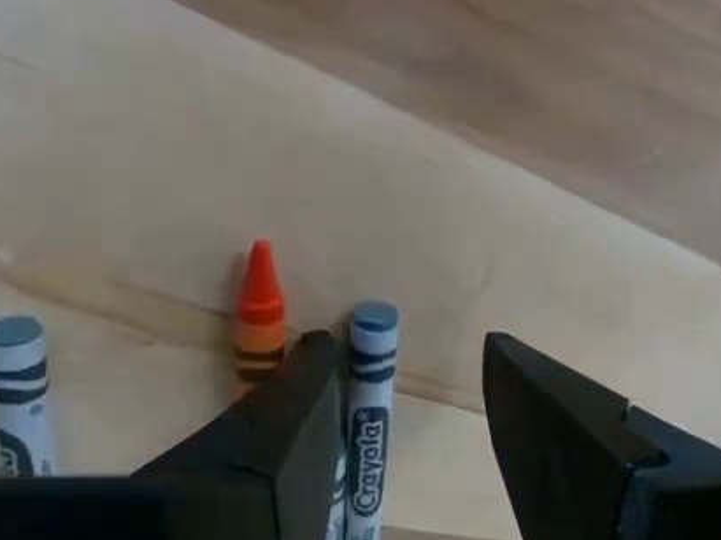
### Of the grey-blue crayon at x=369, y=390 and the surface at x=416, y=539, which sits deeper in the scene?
surface at x=416, y=539

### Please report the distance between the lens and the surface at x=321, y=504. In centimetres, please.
8.4

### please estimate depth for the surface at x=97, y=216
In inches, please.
3.5

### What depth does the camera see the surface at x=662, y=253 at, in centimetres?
12.1

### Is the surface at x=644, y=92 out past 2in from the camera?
Yes

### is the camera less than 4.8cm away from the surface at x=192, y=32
No

